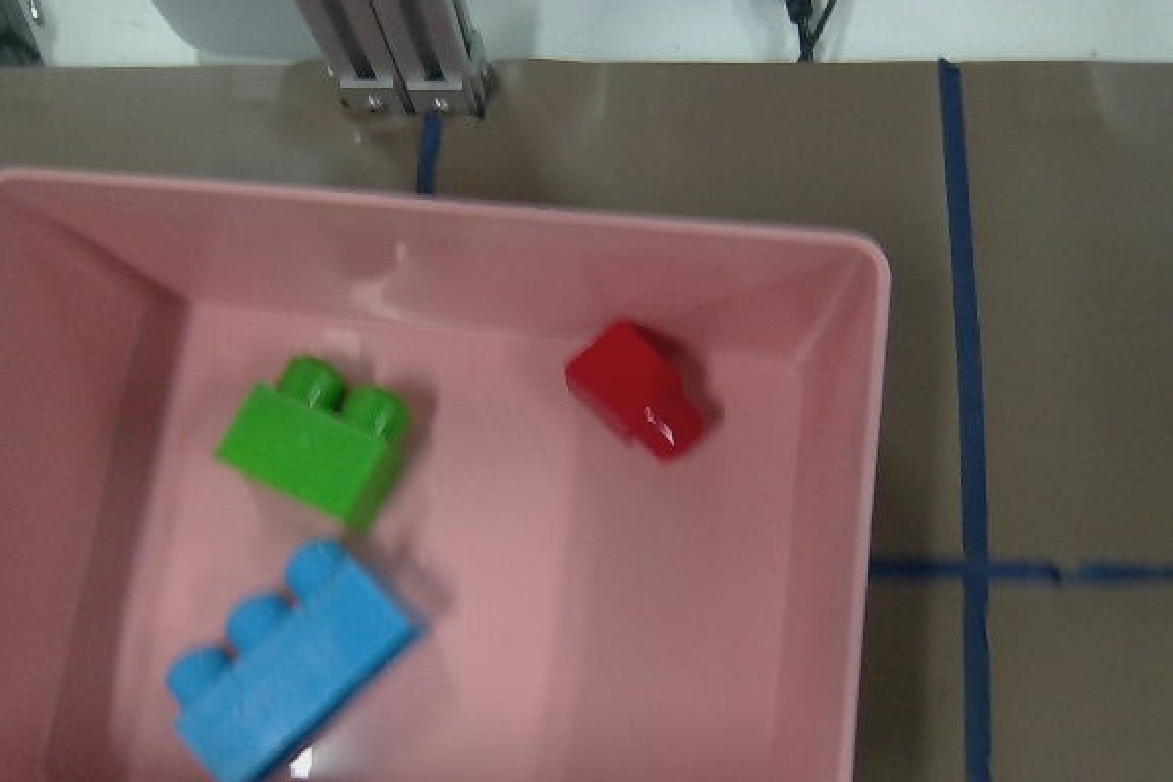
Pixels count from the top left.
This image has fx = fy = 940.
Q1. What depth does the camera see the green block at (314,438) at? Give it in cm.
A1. 39.1

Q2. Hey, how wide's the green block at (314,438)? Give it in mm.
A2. 69

